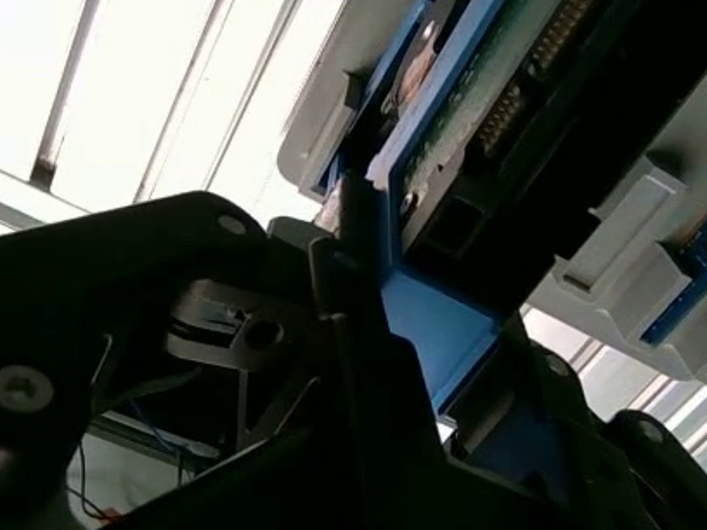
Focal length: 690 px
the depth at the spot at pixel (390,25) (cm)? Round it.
23 centimeters or so.
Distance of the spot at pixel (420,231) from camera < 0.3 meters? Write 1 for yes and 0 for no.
1
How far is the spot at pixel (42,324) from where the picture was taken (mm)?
The camera is 77 millimeters from the spot at pixel (42,324).
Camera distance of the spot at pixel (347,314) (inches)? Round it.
It's 4 inches away.
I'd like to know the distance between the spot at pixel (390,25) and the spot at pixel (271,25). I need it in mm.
roughly 41 millimeters
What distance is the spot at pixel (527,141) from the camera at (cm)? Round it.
Around 10 centimeters.
